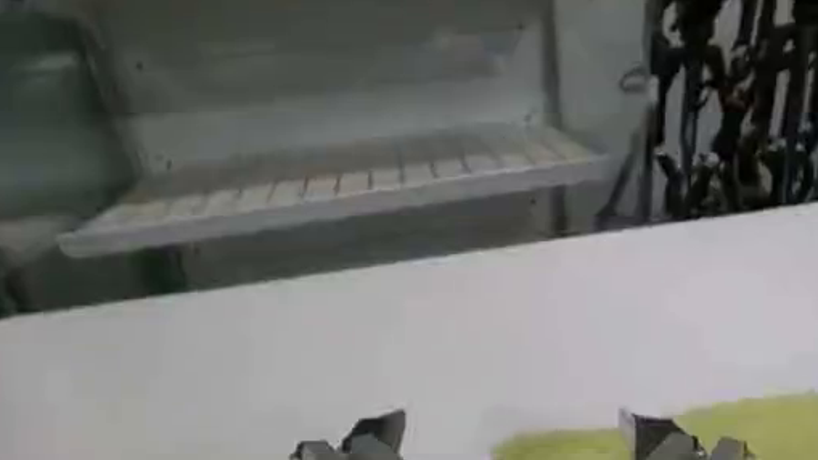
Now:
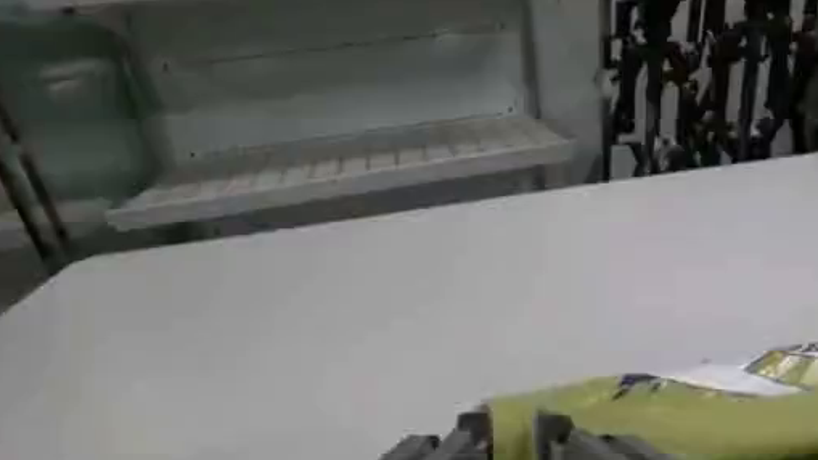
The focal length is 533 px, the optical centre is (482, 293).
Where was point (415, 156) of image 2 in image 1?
[424, 172]
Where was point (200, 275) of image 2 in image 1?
[143, 357]
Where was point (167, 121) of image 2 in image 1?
[139, 125]
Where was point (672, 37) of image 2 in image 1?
[714, 40]
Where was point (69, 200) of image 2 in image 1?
[13, 221]
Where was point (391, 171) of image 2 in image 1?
[396, 190]
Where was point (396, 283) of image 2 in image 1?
[423, 388]
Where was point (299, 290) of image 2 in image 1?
[281, 393]
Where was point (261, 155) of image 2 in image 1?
[247, 166]
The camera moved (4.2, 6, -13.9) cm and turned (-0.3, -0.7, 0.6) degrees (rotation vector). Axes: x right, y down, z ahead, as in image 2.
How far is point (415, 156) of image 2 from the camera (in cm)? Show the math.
In image 1: (424, 172)
Lens distortion: small
With the camera's turn undone = (424, 172) rotated by (0.3, 0.7, -0.6) degrees = (429, 170)
Disparity in x = 429 − 415 = 14 px
Pixels from centre = 429 − 482 = -53 px
Depth = (focal length × move right − pixels from centre × move ahead) / disparity = (533 × 4.2 − (-53) × (-13.9)) / 14 = (2238.6 − 736.7) / 14 = 1501.9 / 14 = 107.3 cm
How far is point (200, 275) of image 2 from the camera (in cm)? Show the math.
In image 1: (143, 357)
Lens distortion: small
With the camera's turn undone = (143, 357) rotated by (0.3, 0.7, -0.6) degrees = (153, 357)
Disparity in y = 357 − 275 = 82 px
Pixels from centre = 357 − 293 = 64 px
Depth = (focal length × move down − pixels from centre × move ahead) / disparity = (533 × 6 − 64 × (-13.9)) / 82 = (3198 − (-889.6)) / 82 = 4087.6 / 82 = 49.8 cm
